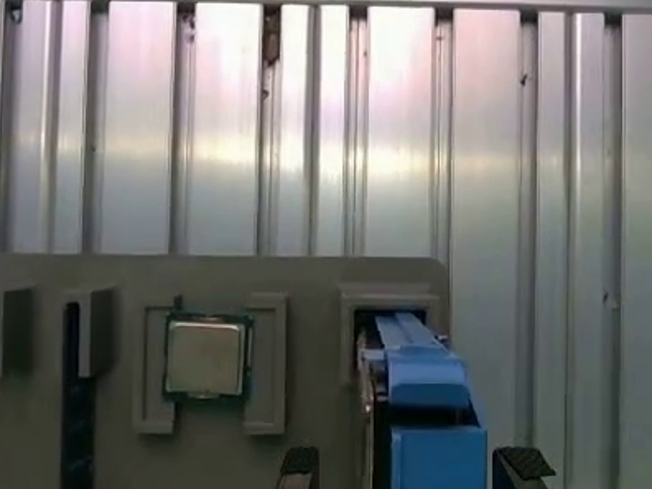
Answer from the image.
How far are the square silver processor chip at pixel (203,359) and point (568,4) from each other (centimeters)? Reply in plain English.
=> The distance of the square silver processor chip at pixel (203,359) from point (568,4) is about 23.1cm.
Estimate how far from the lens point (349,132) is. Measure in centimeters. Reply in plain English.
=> Point (349,132) has a depth from the camera of 30.2cm.
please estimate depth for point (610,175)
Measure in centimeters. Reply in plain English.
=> The range from the camera to point (610,175) is 29.6cm.
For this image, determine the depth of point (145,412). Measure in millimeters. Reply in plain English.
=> The estimated depth of point (145,412) from the camera is 287mm.
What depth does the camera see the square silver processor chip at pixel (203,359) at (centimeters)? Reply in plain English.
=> Measured from the camera, the square silver processor chip at pixel (203,359) is 28.1cm away.
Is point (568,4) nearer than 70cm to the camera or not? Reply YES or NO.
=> YES.
